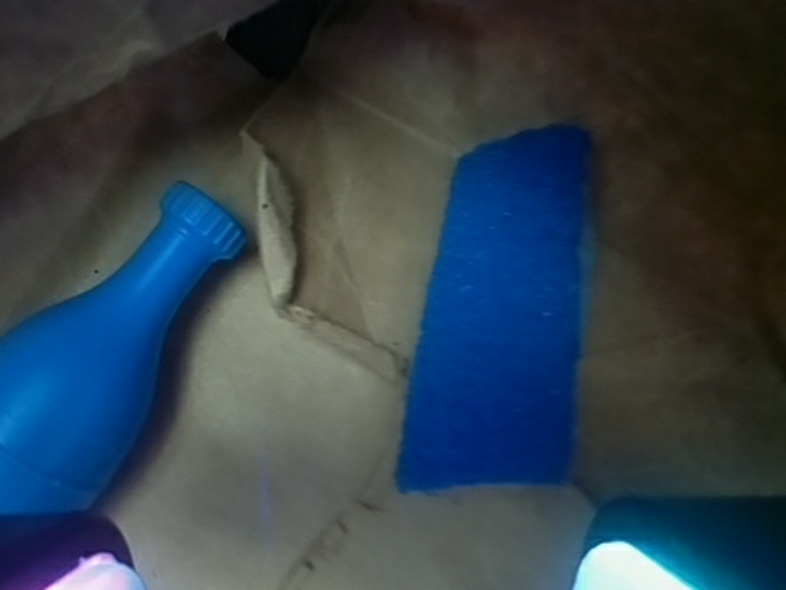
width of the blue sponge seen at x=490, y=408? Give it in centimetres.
Roughly 2.6 cm.
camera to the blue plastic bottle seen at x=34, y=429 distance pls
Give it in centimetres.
Roughly 10.2 cm.
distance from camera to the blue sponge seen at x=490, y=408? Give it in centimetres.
Roughly 9.8 cm.
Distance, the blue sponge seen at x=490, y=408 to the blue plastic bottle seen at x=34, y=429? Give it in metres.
Roughly 0.079 m.
